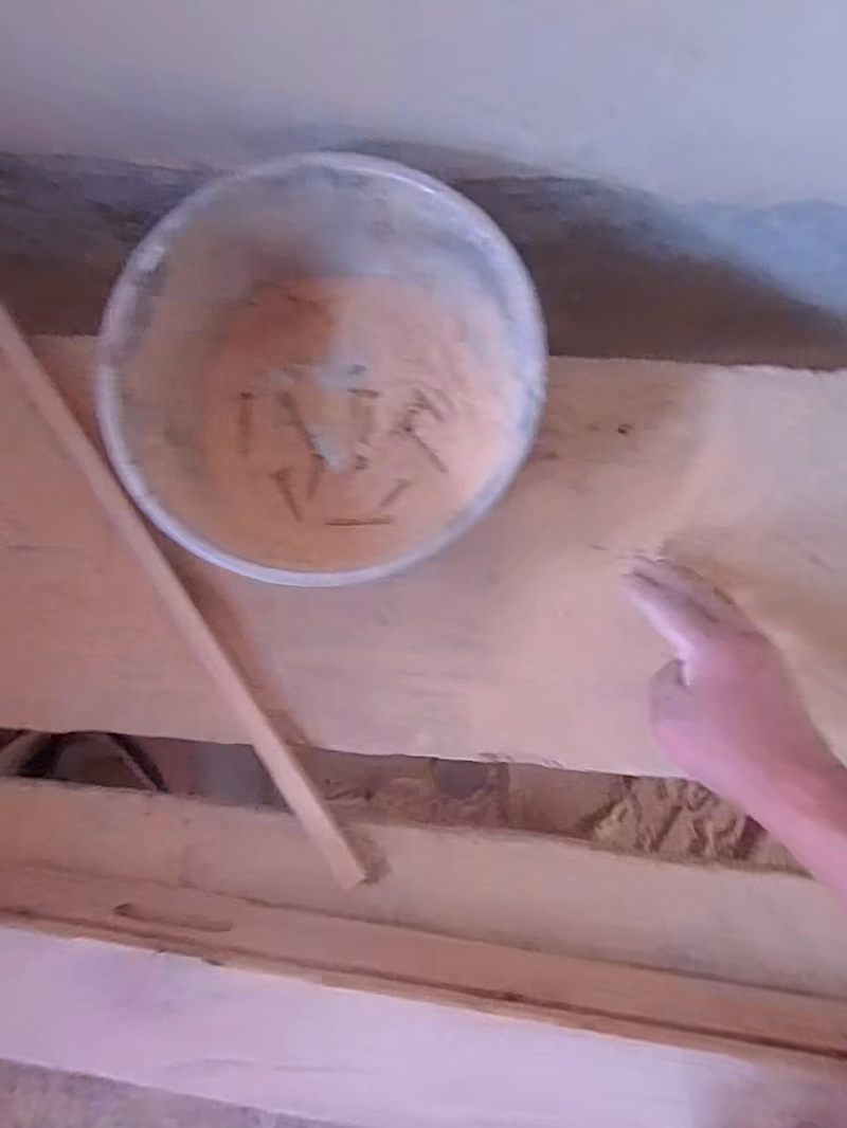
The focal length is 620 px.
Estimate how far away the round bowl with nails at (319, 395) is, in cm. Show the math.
Edge pixels: (96, 367), (546, 367)
True span ≈ 30.9 cm
Apparent span = 546 − 96 = 450 px
Depth = focal length × true span / apparent span = 620 × 30.9 / 450 = 42.6 cm
